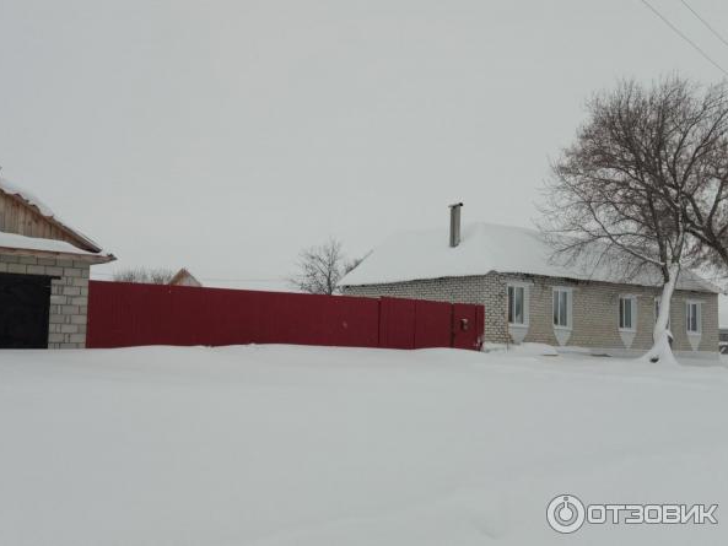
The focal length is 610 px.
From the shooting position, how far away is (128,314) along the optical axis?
45.5 ft

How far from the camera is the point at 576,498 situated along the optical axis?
182 inches

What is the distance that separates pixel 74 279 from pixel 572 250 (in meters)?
20.3

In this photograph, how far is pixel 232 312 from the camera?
1522 centimetres

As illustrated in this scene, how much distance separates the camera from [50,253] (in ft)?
36.5

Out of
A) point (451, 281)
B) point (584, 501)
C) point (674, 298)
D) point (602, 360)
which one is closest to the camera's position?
point (584, 501)

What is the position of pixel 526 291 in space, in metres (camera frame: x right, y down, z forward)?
(6.24, 0.71, 23.66)

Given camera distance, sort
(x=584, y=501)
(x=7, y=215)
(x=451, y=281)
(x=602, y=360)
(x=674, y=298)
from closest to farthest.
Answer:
(x=584, y=501)
(x=7, y=215)
(x=602, y=360)
(x=451, y=281)
(x=674, y=298)

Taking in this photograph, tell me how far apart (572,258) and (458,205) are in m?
5.20

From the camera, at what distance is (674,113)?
21048mm

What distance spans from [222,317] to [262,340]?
124 centimetres

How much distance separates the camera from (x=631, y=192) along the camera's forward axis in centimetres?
2158

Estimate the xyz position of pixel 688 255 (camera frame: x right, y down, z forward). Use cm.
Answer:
(1194, -63, 2268)

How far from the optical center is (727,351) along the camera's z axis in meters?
47.3

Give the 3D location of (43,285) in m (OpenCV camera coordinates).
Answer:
(-6.14, 0.24, 11.76)

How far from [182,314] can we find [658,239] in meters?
16.3

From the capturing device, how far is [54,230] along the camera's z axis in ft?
38.2

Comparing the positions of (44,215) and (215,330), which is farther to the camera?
(215,330)

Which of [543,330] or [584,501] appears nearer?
[584,501]

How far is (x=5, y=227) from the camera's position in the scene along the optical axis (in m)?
11.2

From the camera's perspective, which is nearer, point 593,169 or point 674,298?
point 593,169

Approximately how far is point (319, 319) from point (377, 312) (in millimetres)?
2007

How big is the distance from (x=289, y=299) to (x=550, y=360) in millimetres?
8055
